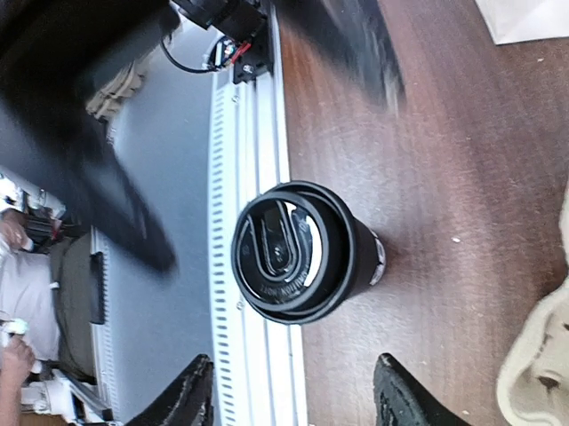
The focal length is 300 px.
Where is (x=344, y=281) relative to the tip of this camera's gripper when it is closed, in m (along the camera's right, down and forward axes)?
(0.029, -0.016, 0.068)

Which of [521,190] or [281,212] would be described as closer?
[281,212]

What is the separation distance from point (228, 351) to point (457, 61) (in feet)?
1.328

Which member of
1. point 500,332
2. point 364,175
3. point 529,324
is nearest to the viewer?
point 529,324

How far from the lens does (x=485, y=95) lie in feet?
0.723

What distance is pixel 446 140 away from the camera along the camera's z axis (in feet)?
0.780

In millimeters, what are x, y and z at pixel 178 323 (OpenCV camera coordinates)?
(-156, 159, 387)

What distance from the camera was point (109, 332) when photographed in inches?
20.25

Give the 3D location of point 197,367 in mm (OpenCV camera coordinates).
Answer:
(-28, 48, 80)

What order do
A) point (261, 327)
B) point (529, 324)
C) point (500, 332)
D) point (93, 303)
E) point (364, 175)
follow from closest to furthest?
point (529, 324)
point (500, 332)
point (364, 175)
point (261, 327)
point (93, 303)

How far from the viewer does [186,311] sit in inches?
15.02

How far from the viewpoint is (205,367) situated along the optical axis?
3.30 inches

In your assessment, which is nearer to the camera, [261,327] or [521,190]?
[521,190]

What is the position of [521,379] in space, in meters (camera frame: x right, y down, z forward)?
(0.165, 0.119, 0.146)

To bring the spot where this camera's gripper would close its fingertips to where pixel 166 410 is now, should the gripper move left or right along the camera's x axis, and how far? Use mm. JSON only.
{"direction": "left", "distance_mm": 31}

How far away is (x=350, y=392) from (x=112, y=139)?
2.443 ft

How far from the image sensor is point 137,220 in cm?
8.1

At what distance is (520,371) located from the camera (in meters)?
0.140

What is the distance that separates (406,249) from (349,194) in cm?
7.6

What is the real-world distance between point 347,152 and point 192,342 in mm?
309

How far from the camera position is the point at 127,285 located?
0.488 metres

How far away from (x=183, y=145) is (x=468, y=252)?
0.419 metres

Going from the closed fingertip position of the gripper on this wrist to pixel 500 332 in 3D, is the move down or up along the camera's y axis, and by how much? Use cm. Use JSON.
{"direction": "down", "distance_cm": 4.1}

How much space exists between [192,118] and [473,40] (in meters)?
0.412

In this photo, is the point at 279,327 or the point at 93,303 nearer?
the point at 279,327

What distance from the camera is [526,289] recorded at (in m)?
0.179

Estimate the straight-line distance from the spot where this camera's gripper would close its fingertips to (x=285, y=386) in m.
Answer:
0.229
